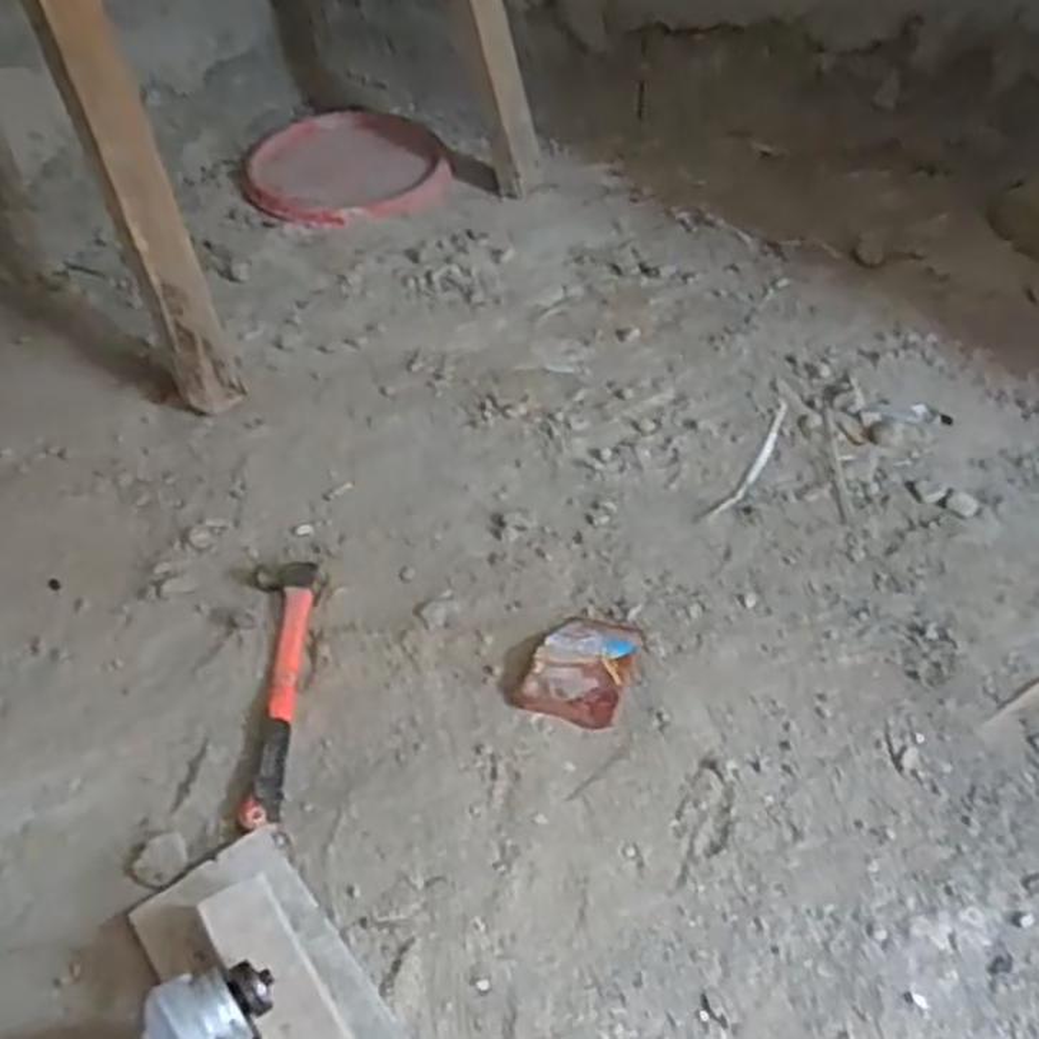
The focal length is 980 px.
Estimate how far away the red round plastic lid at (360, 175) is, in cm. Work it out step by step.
Opposite edges: (242, 187), (443, 146)
Physical size ≈ 30.4 cm
Size in the image = √((443 − 242)² + (187 − 146)²) = 205 px
Depth = focal length × physical size ÷ size in the image = 980 × 30.4 ÷ 205 = 145.3 cm
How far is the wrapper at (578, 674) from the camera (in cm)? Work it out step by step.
Opposite edges: (605, 621), (568, 722)
Physical size ≈ 8.5 cm
Size in the image = √((605 − 568)² + (722 − 621)²) = 108 px
Depth = focal length × physical size ÷ size in the image = 980 × 8.5 ÷ 108 = 77.1 cm
